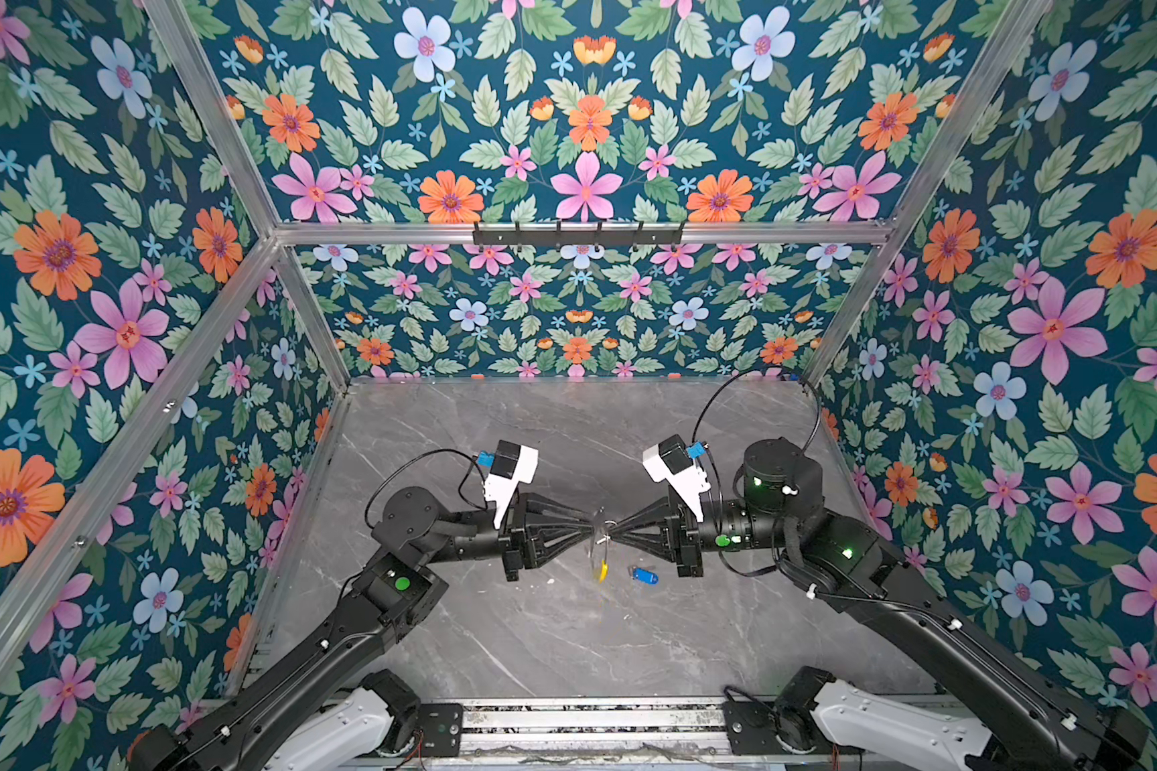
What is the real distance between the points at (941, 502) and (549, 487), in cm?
71.7
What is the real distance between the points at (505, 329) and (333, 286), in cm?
38.0
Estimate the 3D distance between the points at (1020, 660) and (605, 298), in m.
0.874
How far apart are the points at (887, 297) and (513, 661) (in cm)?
101.2
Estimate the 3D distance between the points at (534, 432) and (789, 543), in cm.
70.8
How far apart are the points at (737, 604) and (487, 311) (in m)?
0.791
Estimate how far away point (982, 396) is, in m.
0.784
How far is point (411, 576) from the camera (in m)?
0.548
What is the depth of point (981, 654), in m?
0.420
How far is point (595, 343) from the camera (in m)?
1.188
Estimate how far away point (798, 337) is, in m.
1.175
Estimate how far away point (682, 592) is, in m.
0.896
